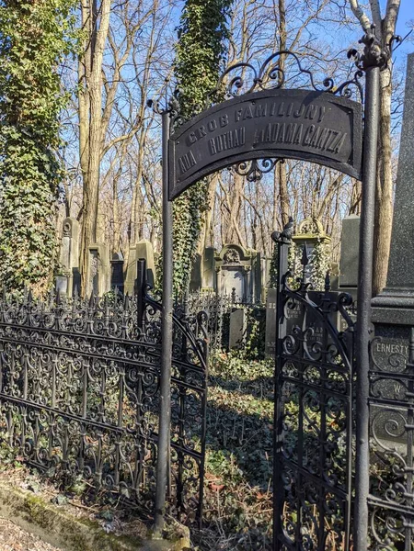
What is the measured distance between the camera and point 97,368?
3.84 m

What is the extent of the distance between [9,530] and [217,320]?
23.9ft

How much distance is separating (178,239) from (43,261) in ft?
18.1

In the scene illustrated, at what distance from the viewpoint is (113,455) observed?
3965 millimetres

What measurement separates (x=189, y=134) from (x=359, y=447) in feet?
7.24

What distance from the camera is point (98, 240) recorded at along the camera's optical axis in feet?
63.1

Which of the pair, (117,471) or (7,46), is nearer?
(117,471)

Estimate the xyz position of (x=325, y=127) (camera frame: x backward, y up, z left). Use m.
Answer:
(-2.50, 0.80, -0.64)

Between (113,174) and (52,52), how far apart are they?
29.6 metres

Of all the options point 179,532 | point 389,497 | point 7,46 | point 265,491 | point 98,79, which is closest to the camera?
point 389,497

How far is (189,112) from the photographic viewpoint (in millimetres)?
12086

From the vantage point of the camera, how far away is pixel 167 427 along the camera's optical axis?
10.9 feet

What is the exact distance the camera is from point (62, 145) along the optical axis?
25.2ft

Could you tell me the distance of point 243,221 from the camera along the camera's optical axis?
45438 mm

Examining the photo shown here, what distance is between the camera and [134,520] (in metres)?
3.40

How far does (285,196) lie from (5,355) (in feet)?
51.3

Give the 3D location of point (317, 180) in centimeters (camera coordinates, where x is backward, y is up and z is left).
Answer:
(-3338, 687, -800)

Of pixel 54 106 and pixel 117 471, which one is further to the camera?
pixel 54 106

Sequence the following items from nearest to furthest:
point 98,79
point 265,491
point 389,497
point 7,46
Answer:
1. point 389,497
2. point 265,491
3. point 7,46
4. point 98,79

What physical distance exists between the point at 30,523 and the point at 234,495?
5.40 ft

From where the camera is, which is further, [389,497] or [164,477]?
[164,477]

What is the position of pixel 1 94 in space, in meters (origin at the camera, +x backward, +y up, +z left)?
(-7.01, 2.75, 3.11)

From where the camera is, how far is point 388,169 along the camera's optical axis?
11781 mm
